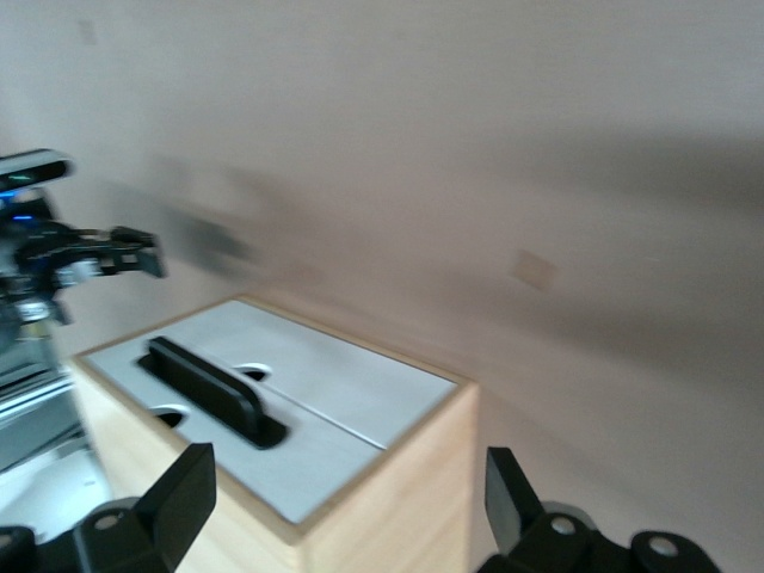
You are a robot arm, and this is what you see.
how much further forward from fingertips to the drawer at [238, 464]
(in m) 0.141 meters
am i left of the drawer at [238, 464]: no
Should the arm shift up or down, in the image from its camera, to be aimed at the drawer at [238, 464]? down
